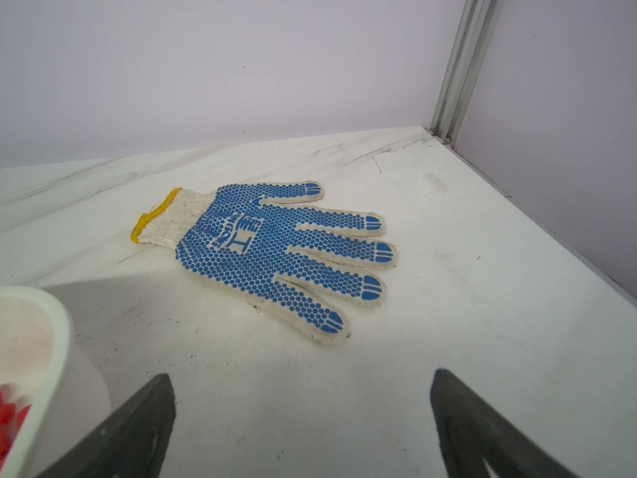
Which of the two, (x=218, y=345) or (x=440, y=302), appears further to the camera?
(x=440, y=302)

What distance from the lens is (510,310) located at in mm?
200

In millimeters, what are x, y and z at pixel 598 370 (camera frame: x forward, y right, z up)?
(174, 165, -72)

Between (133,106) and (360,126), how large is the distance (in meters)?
0.32

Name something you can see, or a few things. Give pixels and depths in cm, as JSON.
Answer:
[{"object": "blue-dotted glove", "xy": [272, 251], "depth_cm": 22.0}, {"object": "white tray", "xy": [57, 323], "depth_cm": 10.2}]

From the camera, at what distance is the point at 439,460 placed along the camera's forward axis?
13.8 cm

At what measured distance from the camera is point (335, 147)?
0.37 metres

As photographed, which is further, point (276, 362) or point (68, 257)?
point (68, 257)

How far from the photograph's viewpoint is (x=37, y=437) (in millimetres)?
79

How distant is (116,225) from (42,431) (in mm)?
205

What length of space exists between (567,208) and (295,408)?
12.65 inches

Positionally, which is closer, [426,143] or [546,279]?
[546,279]

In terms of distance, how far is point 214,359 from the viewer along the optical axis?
0.16 m

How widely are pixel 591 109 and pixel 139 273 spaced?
422 millimetres

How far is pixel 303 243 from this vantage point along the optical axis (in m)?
0.23

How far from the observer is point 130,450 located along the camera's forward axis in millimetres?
71

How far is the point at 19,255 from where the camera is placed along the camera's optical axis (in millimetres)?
210

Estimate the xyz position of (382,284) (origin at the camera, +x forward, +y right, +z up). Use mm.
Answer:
(204, 46, -31)
